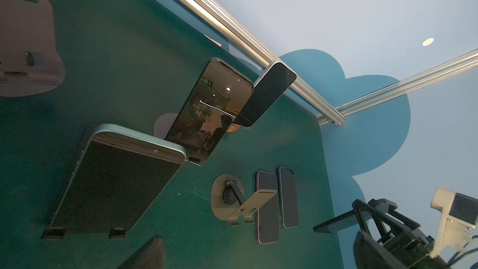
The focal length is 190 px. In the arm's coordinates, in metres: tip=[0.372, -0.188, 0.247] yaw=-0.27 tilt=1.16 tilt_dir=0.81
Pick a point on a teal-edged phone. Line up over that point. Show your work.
Teal-edged phone: pixel (116, 177)
Spot straight below the gripper: (119, 241)
Gap right in the picture ≈ -0.044 m
Gap up in the picture ≈ 0.046 m
Picture right, in the arm's axes = (cos(yaw), sin(yaw)) = (cos(-0.27), sin(-0.27)) = (0.964, -0.267)
Picture up, in the arm's axes = (-sin(yaw), cos(yaw)) = (0.267, 0.964)
Move = gap right × picture right + gap up × picture up = -0.044 × (0.964, -0.267) + 0.046 × (0.267, 0.964) = (-0.030, 0.056) m
New position = tip + move = (0.372, -0.188) + (-0.030, 0.056) = (0.342, -0.132) m
Distance to move = √((-0.030)² + 0.056²) = 0.064 m
Lined up already (within 0.02 m)? 0.064 ≥ 0.02, so no
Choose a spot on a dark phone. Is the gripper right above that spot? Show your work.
Dark phone: pixel (212, 111)
Spot straight below the gripper: (119, 241)
Gap right in the picture ≈ 0.032 m
Gap up in the picture ≈ 0.139 m
Picture right, in the arm's axes = (cos(yaw), sin(yaw)) = (cos(-0.27), sin(-0.27)) = (0.964, -0.267)
Picture up, in the arm's axes = (-sin(yaw), cos(yaw)) = (0.267, 0.964)
Move = gap right × picture right + gap up × picture up = 0.032 × (0.964, -0.267) + 0.139 × (0.267, 0.964) = (0.068, 0.125) m
New position = tip + move = (0.372, -0.188) + (0.068, 0.125) = (0.440, -0.063) m
Distance to move = √(0.068² + 0.125²) = 0.142 m
Lined up (within 0.02 m)? 0.142 ≥ 0.02, so no
